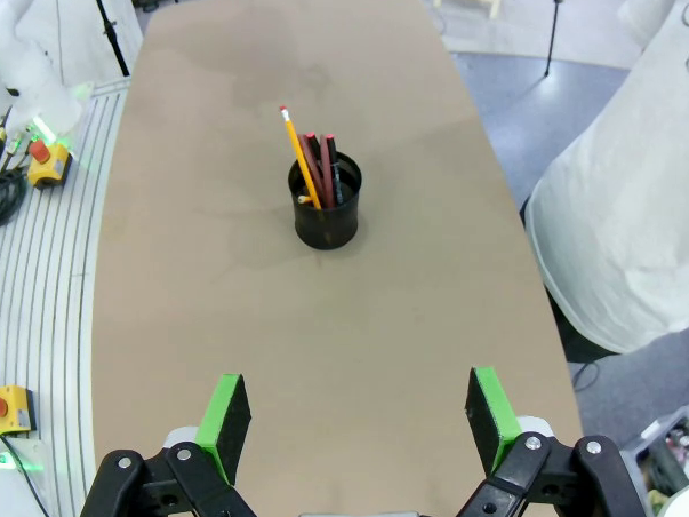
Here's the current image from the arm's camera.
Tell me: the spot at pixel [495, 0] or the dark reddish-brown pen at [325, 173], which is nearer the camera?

the dark reddish-brown pen at [325, 173]

